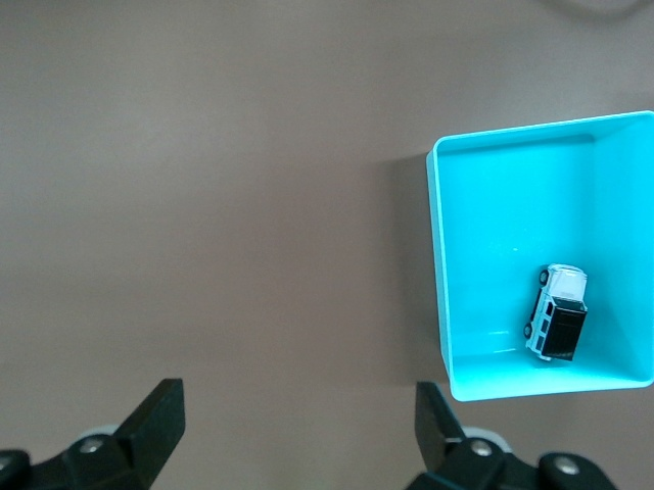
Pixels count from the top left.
Looking at the image, is the turquoise bin at (441, 277) situated on the gripper's left or right?
Right.
